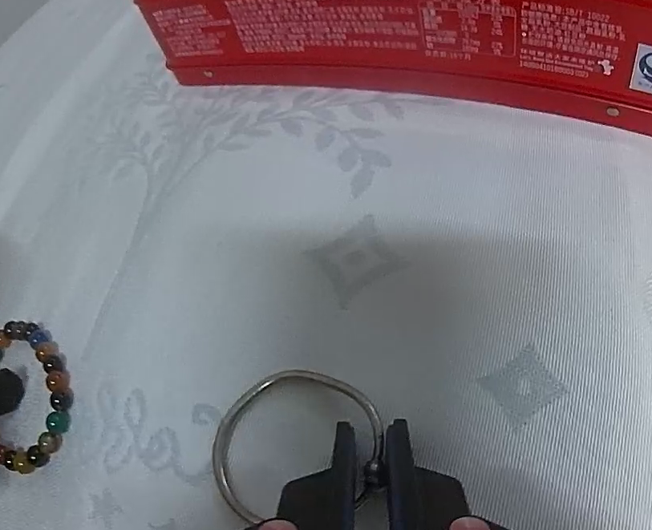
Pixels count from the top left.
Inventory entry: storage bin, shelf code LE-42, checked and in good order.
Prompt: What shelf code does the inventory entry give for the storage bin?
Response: LE-42

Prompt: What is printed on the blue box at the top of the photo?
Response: The box is red, with small pale text.

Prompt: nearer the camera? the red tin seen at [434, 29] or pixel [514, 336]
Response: pixel [514, 336]

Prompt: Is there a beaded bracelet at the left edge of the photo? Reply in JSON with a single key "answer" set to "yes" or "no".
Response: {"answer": "yes"}

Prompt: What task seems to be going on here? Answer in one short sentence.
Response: A gripper seems to be picking up or placing a metal ring on a cloth.

